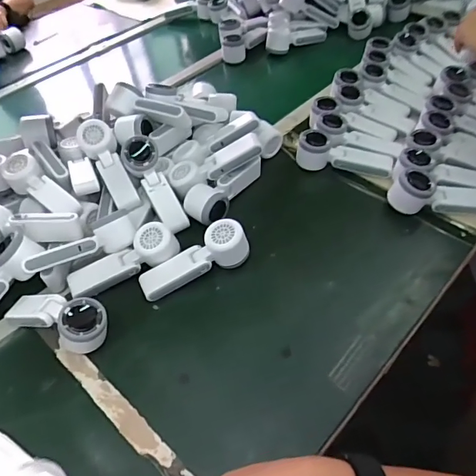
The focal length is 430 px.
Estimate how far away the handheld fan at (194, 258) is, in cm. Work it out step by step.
Edges: (138, 281), (245, 236)
True size ≈ 17.2 cm
Size in pixels = √((245 − 138)² + (281 − 236)²) = 116 px
Depth = focal length × true size / size in pixels = 430 × 17.2 / 116 = 63.8 cm
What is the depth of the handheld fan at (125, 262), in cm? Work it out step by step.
Edges: (68, 287), (174, 234)
True size ≈ 17.1 cm
Size in pixels = √((174 − 68)² + (287 − 234)²) = 119 px
Depth = focal length × true size / size in pixels = 430 × 17.1 / 119 = 61.8 cm
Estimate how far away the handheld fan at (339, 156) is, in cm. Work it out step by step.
Edges: (297, 147), (392, 166)
True size ≈ 17.3 cm
Size in pixels = √((392 − 297)² + (166 − 147)²) = 97 px
Depth = focal length × true size / size in pixels = 430 × 17.3 / 97 = 76.7 cm
